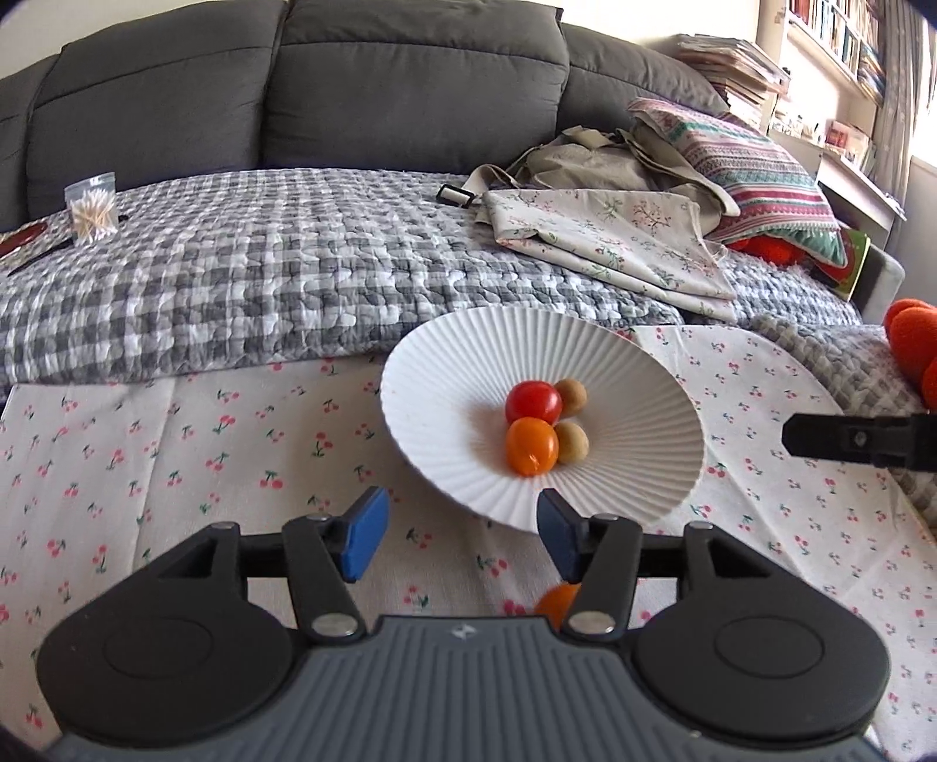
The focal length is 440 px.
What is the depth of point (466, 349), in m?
0.326
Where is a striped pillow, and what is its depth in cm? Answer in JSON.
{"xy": [779, 199], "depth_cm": 51.5}
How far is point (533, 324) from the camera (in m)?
0.352
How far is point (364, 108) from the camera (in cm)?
64.9
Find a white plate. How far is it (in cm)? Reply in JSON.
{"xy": [450, 374], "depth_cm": 30.6}
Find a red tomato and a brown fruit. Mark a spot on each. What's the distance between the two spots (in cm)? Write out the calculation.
Red tomato: at (532, 398), depth ≈ 28.2 cm
Brown fruit: at (574, 395), depth ≈ 30.1 cm
Offset across the image ≈ 3.4 cm
Depth offset = 30.1 − 28.2 = 1.9 cm
Distance = √(offset across the image² + depth offset²) = √(3.4² + 1.9²) = 3.9 cm
